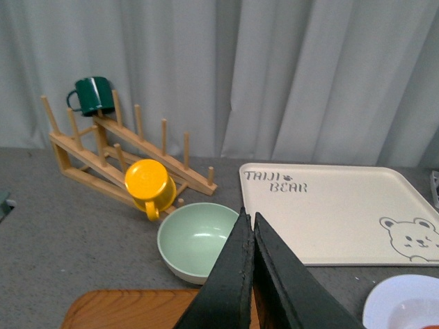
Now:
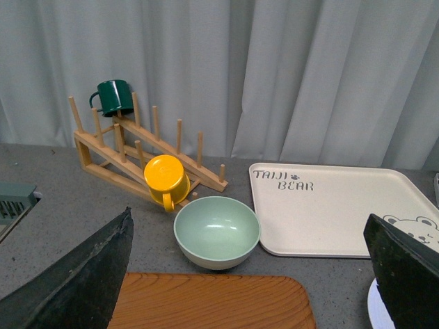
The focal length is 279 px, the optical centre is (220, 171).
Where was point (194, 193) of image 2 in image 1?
[180, 200]
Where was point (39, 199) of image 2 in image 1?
[13, 207]
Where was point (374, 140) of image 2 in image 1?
[369, 138]
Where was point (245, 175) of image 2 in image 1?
[235, 177]
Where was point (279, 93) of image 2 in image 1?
[270, 90]
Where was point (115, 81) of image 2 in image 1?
[94, 78]
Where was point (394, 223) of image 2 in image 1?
[391, 226]
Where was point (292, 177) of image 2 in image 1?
[285, 177]
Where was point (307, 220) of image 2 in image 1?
[300, 225]
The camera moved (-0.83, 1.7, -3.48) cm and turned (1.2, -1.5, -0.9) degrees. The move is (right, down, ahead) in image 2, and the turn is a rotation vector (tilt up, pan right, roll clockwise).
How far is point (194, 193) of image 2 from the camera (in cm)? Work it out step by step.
In image 1: (180, 200)
Lens distortion: small
Without the rotation = (180, 200) rotated by (-1.2, 1.5, 0.9) degrees = (187, 205)
Shift in y = 205 - 193 = 12 px
Pixels from centre = 205 - 171 = 34 px
Depth = (focal length × move down - pixels from centre × move ahead) / shift = (279 × 1.7 - 34 × (-3.48)) / 12 = (474.3 - (-118.32)) / 12 = 592.62 / 12 = 49.4 cm
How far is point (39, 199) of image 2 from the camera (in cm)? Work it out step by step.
In image 1: (13, 207)
Lens distortion: small
Without the rotation = (13, 207) rotated by (-1.2, 1.5, 0.9) degrees = (23, 209)
Shift in x = 23 - 39 = -16 px
Pixels from centre = 23 - 220 = -197 px
Depth = (focal length × move right - pixels from centre × move ahead) / shift = (279 × (-0.83) - (-197) × (-3.48)) / (-16) = (-231.57 - 685.56) / (-16) = -917.13 / (-16) = 57.3 cm
